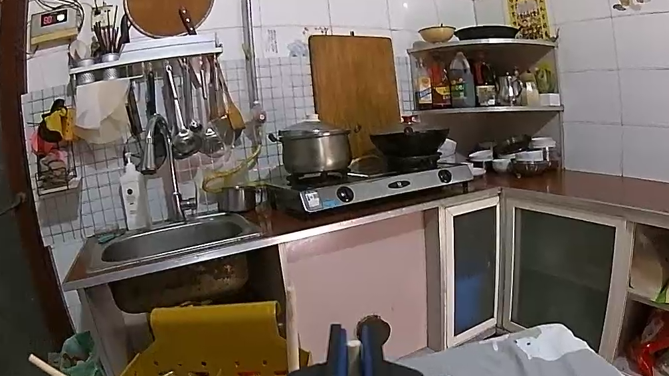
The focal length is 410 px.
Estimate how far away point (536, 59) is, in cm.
176.3
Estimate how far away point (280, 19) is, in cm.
155.1
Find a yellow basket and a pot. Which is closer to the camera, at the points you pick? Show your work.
Yellow basket: at (215, 362), depth ≈ 29.7 cm
Pot: at (311, 146), depth ≈ 132.0 cm
Compare the depths: 29.7 < 132.0
Answer: yellow basket
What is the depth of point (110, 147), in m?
1.32
